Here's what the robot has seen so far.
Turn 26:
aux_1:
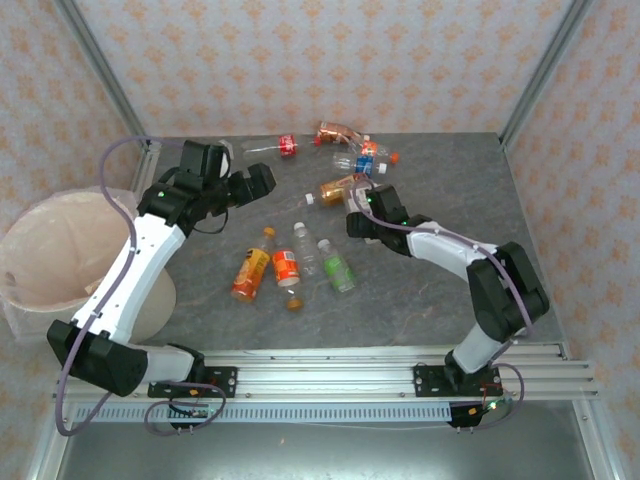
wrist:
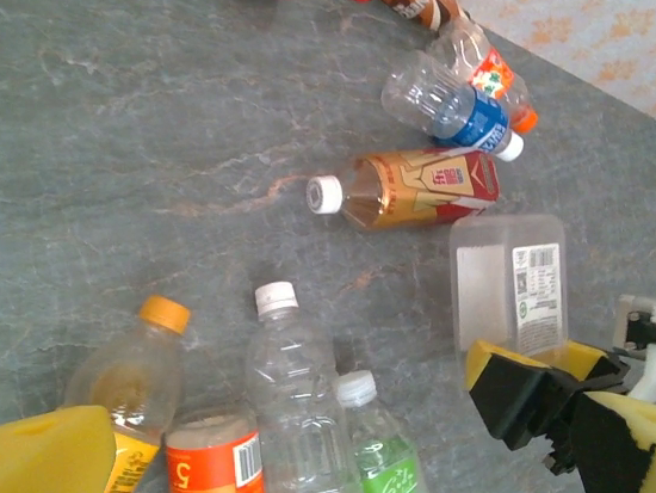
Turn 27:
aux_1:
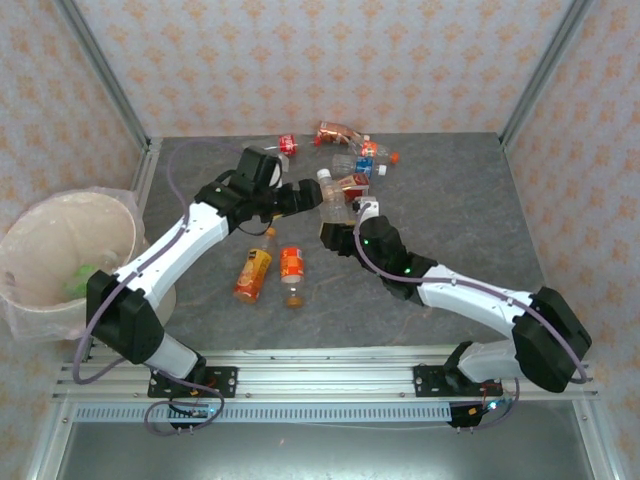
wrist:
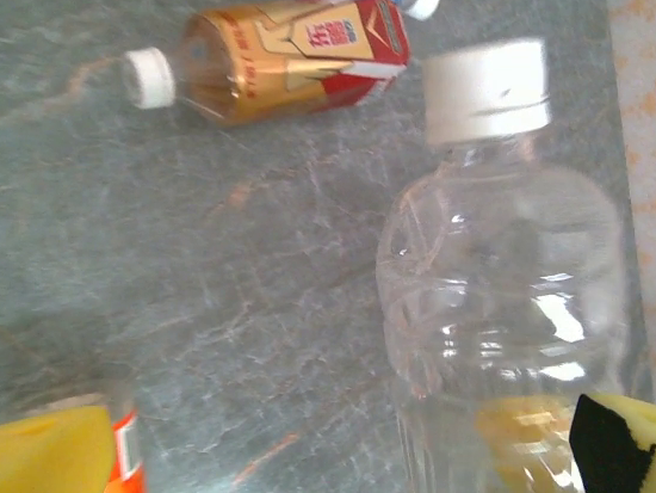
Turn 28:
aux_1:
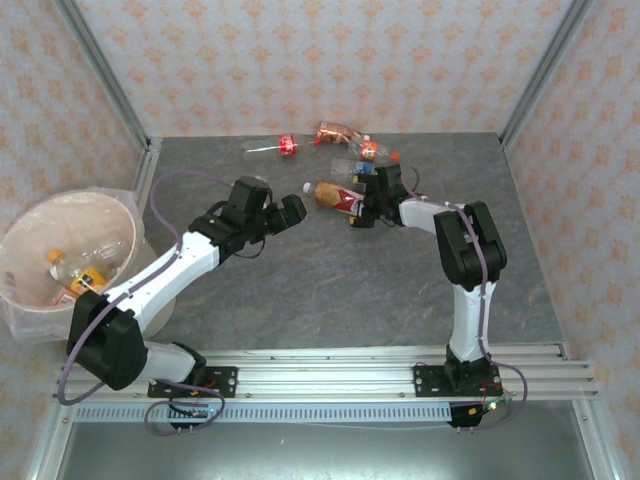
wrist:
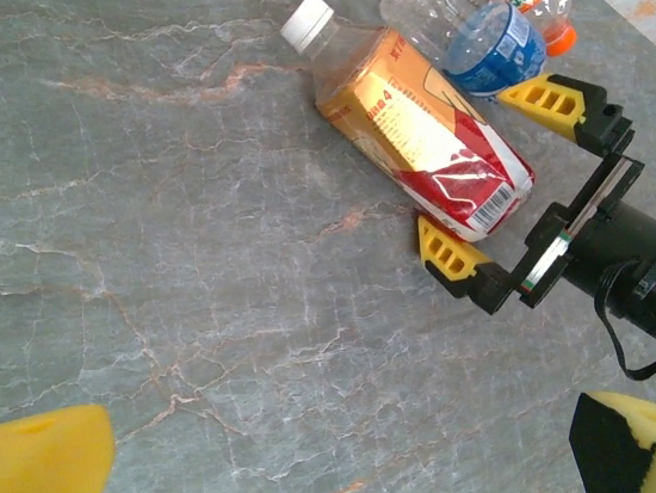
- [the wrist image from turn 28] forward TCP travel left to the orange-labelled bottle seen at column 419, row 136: 204 millimetres
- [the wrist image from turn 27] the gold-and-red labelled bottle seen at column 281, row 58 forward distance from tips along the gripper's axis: 216 millimetres
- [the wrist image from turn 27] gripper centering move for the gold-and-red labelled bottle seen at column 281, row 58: 34 millimetres to the left, 51 millimetres up
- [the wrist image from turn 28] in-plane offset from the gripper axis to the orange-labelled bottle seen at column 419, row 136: 45 millimetres to the right, 9 millimetres up
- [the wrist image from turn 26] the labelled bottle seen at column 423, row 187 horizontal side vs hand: right
